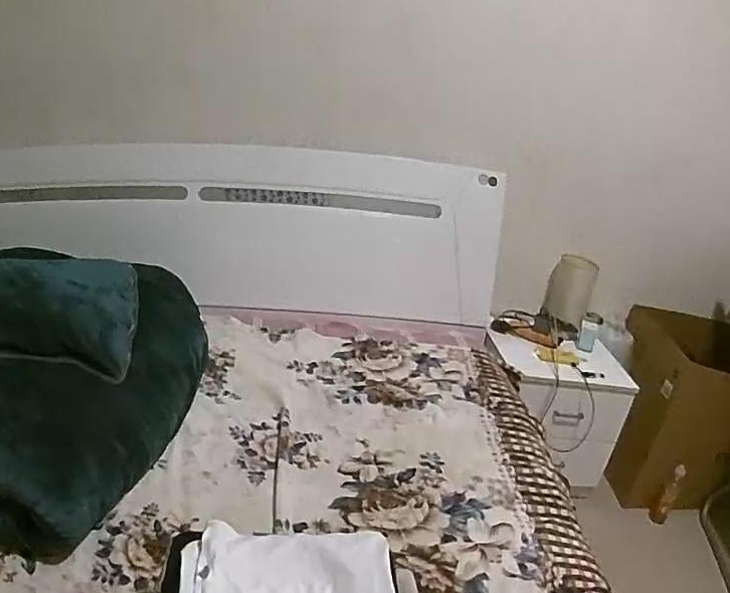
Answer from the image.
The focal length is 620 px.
Query: Where along the depth axis is the white headboard at pixel (x=206, y=218), counting from the camera? Give it in metres. Reply in plain English.
Result: 1.76 m or so.
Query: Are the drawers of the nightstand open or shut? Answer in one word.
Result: Shut
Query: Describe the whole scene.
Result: This is a bedroom with a bed that has a white headboard and a floral cover, with a dark green blanket and cushion on the left and a white cloth at the front. To the right is a white nightstand holding a lamp and some small items. A brown cardboard box and a bottle are on the floor beyond it.
Query: Can you tell how far point (x=179, y=265) is from the camera? Give it in metres. Reply in plain English.
Result: Depth: 1.79 m.
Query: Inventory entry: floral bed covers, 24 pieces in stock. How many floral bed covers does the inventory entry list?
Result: 24 pieces
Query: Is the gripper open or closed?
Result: I can't tell, because no gripper fingers are clearly visible in the photo.
Query: Point (x=177, y=100) or point (x=466, y=392), which one's closer? Reply in plain English.
Result: Point (x=466, y=392) is nearer the lens.
